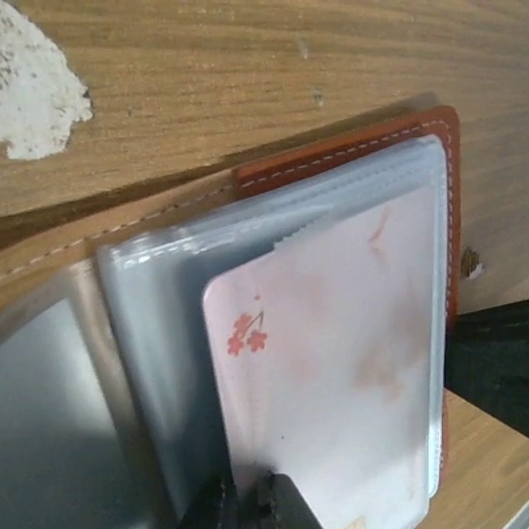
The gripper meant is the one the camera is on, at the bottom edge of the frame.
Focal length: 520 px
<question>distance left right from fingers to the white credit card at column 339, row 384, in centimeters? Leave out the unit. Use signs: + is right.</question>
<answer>+1.7</answer>
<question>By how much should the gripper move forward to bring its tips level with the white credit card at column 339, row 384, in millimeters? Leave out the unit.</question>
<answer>13</answer>
